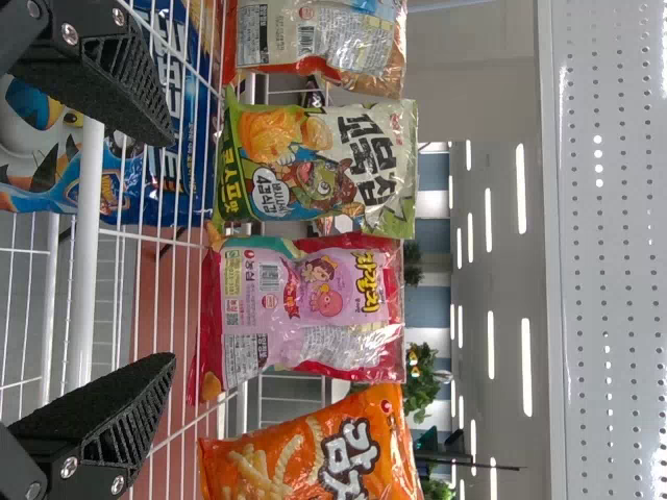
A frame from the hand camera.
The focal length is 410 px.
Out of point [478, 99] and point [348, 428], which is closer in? In the depth comparison of point [478, 99] and point [348, 428], the closer one is point [348, 428].
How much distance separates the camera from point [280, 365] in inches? Point [280, 365] lies at roughly 15.5 inches from the camera.
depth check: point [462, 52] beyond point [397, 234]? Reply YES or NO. YES
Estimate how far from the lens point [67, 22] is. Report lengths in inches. Relative to the camera, point [67, 22] sits at a depth of 3.9 inches.
